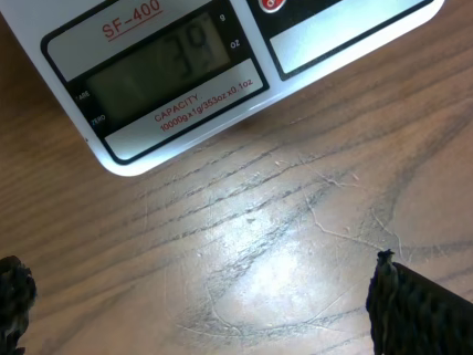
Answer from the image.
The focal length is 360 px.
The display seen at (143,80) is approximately 21 millimeters in width.
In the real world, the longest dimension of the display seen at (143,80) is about 52 millimeters.
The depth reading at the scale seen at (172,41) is 132 millimeters.
